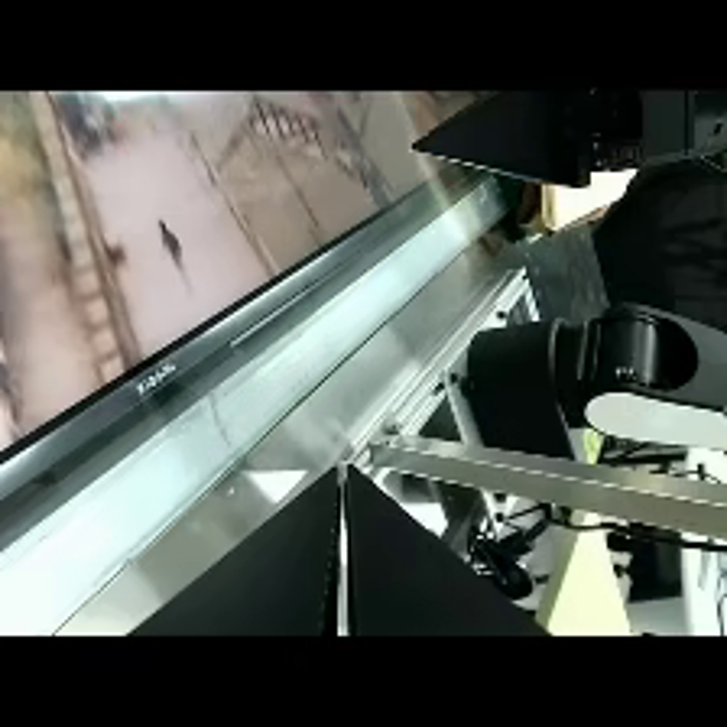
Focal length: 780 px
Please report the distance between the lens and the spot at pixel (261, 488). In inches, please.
17.0 inches
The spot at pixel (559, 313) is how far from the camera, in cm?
92.6 centimeters
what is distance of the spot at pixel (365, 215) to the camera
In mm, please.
599 millimeters
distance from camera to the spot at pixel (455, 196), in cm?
72.1 centimeters
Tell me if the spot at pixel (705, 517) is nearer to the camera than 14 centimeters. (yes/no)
no
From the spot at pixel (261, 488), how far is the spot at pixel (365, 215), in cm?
25.7 centimeters
